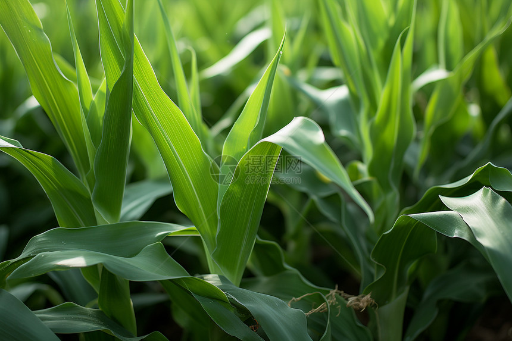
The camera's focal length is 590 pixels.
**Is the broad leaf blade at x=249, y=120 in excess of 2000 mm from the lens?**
no

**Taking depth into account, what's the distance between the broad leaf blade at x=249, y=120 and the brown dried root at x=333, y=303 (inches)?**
12 in

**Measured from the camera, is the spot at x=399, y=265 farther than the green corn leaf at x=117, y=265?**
yes

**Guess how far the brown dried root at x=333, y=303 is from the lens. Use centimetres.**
91 cm

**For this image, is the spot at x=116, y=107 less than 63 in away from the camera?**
yes

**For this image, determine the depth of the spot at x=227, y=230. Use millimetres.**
851 mm

